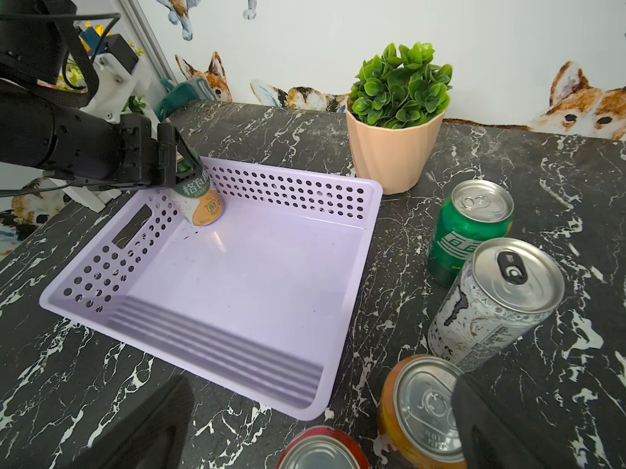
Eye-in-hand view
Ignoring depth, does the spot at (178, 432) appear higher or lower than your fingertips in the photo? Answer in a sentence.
The spot at (178, 432) is lower in the photo.
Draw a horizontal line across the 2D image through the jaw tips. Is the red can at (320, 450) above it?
No.
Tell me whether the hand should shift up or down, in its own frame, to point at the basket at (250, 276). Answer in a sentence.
In the gripper's frame, pointing straight at the basket at (250, 276) requires the gripper to move down.
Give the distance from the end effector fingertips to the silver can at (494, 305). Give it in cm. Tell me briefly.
Something like 13.5 cm.
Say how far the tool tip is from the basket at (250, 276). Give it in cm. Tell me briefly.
roughly 29.9 cm
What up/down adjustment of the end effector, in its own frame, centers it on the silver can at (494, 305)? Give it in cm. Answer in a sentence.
The up/down offset of the silver can at (494, 305) from the tool axis, in the tool frame, is 2.5 cm down.
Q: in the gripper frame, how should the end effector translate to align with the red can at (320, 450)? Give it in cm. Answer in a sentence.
Translate 0.2 cm to the left and 9.4 cm down.
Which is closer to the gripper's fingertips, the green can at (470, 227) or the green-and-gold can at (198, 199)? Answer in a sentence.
That's the green can.
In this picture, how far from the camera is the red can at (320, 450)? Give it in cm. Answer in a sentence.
Its depth is about 16.2 cm.
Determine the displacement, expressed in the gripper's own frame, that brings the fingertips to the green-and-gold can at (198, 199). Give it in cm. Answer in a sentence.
The fingertips will meet the green-and-gold can at (198, 199) after a gripper-frame move of 19.1 cm to the left, 4.2 cm down and 31.7 cm forward.
